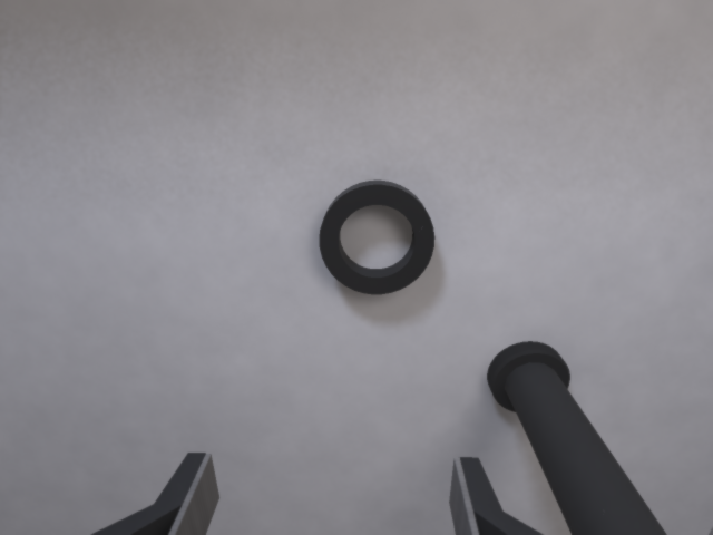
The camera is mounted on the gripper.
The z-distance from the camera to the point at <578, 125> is 14.9 inches.
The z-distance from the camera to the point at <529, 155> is 15.4 inches.
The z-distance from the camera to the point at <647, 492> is 21.6 inches.
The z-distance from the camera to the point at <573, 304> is 17.6 inches.
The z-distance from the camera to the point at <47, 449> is 21.7 inches.
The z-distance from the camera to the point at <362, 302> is 17.9 inches.
